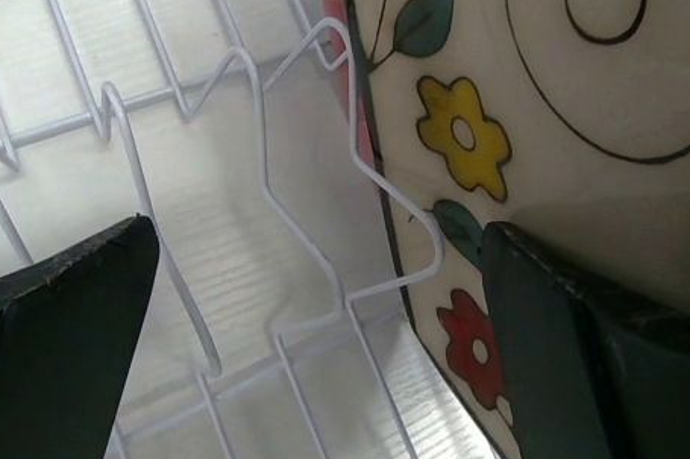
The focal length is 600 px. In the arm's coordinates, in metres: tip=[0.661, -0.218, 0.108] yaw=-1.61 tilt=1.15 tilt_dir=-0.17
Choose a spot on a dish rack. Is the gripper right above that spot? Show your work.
Dish rack: at (285, 400)
Where the gripper would land: (261, 262)
Error right in the picture ~ 0.011 m
Error up in the picture ~ -0.051 m
Picture right, in the arm's axes = (cos(yaw), sin(yaw)) = (cos(-1.61), sin(-1.61)) = (-0.039, -0.999)
Picture up, in the arm's axes = (-sin(yaw), cos(yaw)) = (0.999, -0.039)
Move = error right * picture right + error up * picture up = 0.011 * (-0.039, -0.999) + (-0.051) * (0.999, -0.039) = (-0.051, -0.009) m
Goal = tip + move = (0.661, -0.218) + (-0.051, -0.009) = (0.610, -0.227) m
Distance to move = sqrt((-0.051)**2 + (-0.009)**2) = 0.052 m
Lined up (within 0.02 m)? 0.052 >= 0.02, so no
